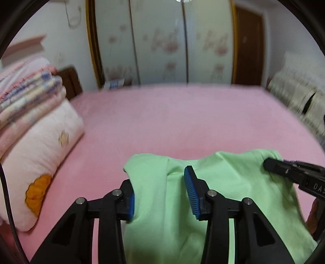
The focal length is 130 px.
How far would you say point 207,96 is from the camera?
2.723ft

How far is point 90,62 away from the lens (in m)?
1.429

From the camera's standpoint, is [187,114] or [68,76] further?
[68,76]

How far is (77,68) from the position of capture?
1189 mm

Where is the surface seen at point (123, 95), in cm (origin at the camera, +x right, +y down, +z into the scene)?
(-33.0, -35.8, 99.3)

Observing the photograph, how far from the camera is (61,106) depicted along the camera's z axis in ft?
1.333

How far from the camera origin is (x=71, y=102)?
1.015m

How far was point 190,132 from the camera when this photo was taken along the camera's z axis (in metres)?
0.539

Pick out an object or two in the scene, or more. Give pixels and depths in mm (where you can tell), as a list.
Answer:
- green garment [179,206]
- pink bedsheet [182,121]: 610 mm
- pillow [41,158]

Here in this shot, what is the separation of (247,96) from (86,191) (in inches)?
46.83

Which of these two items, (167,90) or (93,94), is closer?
(167,90)

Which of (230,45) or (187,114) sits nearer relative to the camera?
(187,114)

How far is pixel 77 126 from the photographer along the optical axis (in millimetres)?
482

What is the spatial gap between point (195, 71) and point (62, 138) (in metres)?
1.729

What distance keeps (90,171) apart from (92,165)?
2.7 centimetres

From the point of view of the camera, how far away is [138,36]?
1270 millimetres

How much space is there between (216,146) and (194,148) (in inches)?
3.58

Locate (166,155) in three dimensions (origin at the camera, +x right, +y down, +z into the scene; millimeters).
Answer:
(16, 63, 452)
